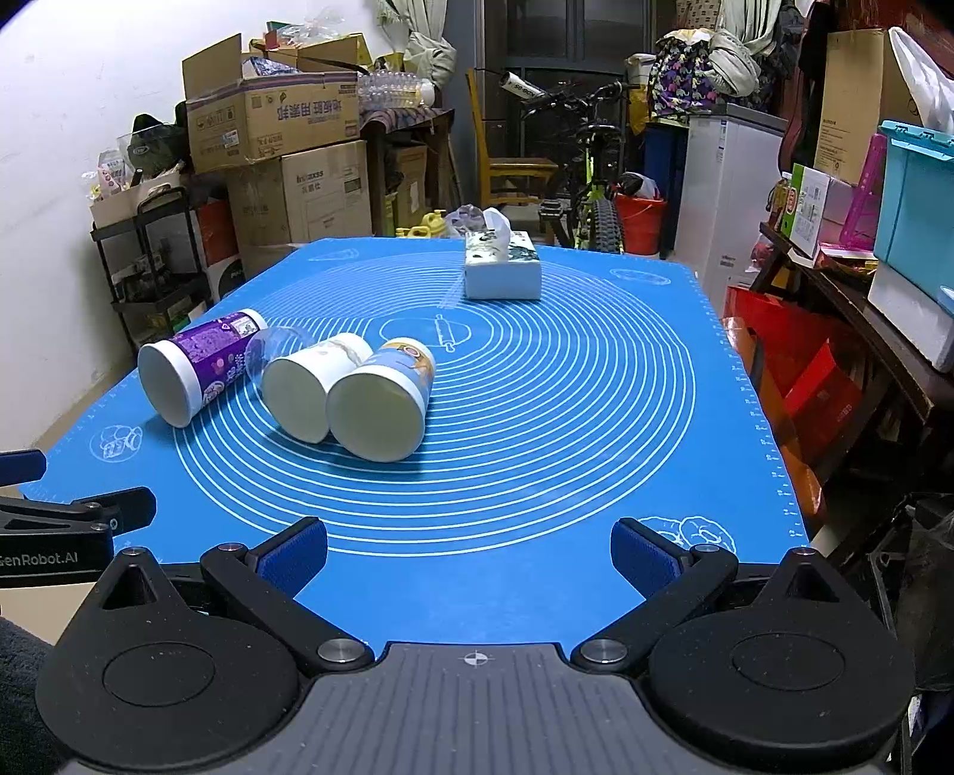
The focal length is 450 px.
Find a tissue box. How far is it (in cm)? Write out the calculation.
Position in the image: (495, 273)
Endpoints: (465, 265), (540, 265)
Size in the image = 540 − 465 = 75 px
True size ≈ 8.7 cm
Distance from the camera = focal length × true size / size in the image = 450 × 8.7 / 75 = 52.2 cm
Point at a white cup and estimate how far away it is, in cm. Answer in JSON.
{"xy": [296, 383], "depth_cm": 29.9}
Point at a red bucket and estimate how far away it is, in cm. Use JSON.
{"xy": [641, 216], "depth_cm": 193.3}
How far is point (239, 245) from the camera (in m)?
1.133
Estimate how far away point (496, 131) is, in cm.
237.5
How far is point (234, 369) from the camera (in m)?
0.365
